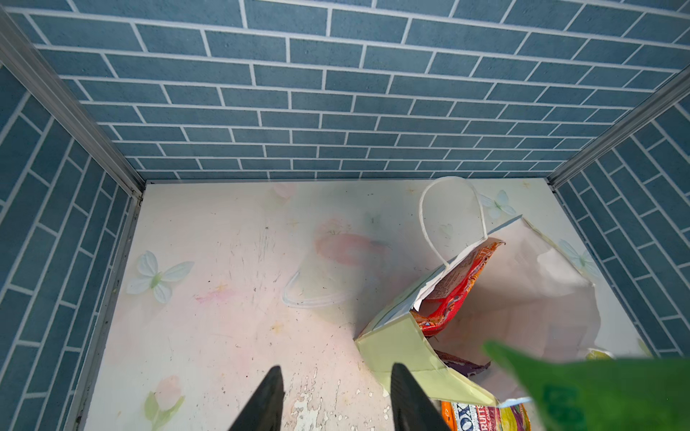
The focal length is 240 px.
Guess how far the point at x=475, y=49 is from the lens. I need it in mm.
416 mm

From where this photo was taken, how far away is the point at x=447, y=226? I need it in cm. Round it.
62 cm

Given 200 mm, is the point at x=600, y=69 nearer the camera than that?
no

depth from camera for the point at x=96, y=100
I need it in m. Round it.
0.42 m

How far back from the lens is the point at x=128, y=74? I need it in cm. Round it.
39 cm

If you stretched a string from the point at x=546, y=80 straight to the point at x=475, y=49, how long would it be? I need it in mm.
193 mm

